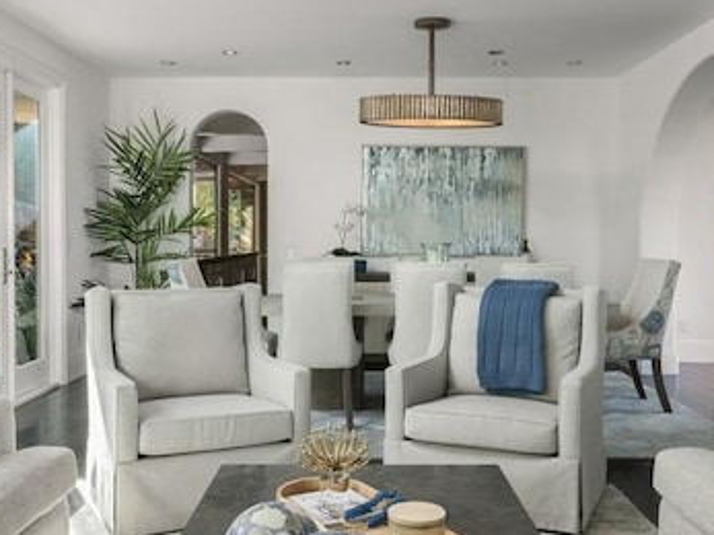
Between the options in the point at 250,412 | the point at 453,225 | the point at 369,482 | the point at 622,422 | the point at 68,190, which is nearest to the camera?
the point at 369,482

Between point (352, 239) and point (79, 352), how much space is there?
2.54 meters

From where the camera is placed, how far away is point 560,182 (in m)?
7.76

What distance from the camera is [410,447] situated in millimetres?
3538

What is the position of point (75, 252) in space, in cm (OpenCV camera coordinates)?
(-223, -12, 682)

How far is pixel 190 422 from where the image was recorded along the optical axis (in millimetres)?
3316

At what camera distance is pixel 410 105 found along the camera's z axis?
5.26m

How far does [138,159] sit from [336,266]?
2827 mm

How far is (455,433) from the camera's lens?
11.3 ft

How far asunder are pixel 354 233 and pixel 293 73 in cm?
151

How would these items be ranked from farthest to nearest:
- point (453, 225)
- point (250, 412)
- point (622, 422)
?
point (453, 225) → point (622, 422) → point (250, 412)

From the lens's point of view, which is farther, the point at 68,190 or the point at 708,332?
the point at 708,332

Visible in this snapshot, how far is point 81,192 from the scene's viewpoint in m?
6.92

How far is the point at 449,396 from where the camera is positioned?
3.89 metres

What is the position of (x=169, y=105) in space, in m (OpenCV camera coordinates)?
(-1.67, -1.44, 7.70)

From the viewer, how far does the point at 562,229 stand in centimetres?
778

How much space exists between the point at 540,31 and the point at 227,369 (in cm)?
339

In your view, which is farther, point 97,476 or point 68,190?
point 68,190

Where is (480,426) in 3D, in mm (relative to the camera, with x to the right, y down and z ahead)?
(492, 635, 3410)

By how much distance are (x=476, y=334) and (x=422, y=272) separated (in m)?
1.06

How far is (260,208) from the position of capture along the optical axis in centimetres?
1164

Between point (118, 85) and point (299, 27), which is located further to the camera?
point (118, 85)

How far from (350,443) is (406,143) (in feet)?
18.9
